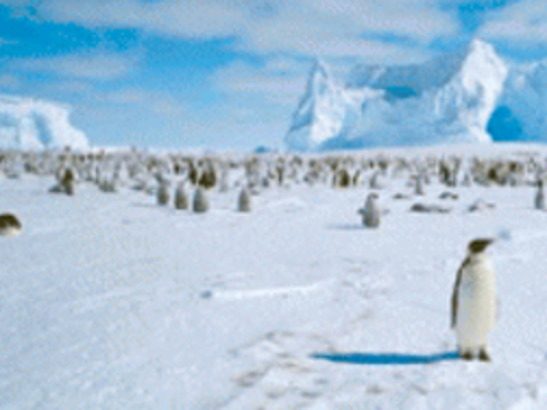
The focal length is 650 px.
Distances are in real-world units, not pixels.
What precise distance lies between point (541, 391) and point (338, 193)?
19185 millimetres

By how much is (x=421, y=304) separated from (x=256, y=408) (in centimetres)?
302

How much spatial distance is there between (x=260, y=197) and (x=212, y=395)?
16.3m

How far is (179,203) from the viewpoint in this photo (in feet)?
54.9

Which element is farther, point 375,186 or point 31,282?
point 375,186

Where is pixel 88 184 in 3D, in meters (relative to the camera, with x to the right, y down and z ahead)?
(-6.88, -0.81, 28.18)

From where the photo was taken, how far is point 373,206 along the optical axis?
12.8m

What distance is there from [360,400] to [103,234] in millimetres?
9167

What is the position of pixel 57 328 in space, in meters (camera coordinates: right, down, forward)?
(-1.76, 1.06, 6.23)

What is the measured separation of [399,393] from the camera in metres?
4.22

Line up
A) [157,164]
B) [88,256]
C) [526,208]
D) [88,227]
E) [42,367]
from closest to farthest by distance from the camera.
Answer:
[42,367] < [88,256] < [88,227] < [526,208] < [157,164]

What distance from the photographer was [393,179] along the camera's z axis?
31.1m

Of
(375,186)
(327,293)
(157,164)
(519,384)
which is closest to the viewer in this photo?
(519,384)

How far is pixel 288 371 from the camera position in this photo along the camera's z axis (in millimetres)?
4733

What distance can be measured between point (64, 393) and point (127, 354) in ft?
2.71

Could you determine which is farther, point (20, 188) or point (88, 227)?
point (20, 188)

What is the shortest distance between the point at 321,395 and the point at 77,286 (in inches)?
177

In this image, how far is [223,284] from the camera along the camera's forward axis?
7.69 m

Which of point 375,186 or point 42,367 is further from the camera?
point 375,186

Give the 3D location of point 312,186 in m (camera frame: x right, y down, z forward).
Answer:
(1.69, -0.75, 26.91)

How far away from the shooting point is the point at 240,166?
46.8m

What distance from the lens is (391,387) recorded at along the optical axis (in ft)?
14.2

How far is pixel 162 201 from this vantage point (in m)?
18.0
